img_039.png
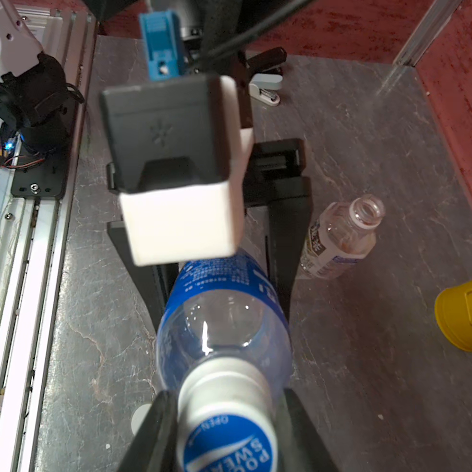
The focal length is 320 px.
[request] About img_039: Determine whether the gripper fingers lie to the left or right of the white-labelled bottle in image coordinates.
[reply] Left.
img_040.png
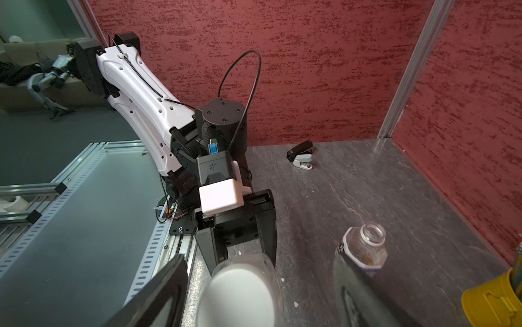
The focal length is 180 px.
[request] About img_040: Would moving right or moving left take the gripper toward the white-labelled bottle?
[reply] Right.
